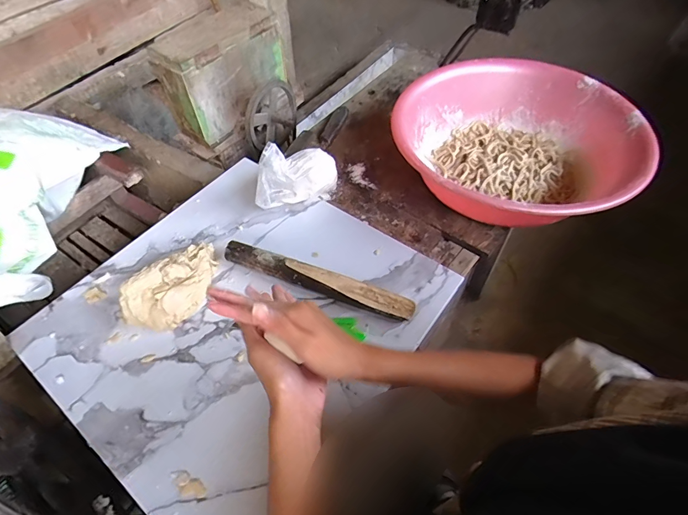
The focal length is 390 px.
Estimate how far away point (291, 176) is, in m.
0.639
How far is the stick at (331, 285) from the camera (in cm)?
58.6
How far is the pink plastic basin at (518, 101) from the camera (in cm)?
70.1
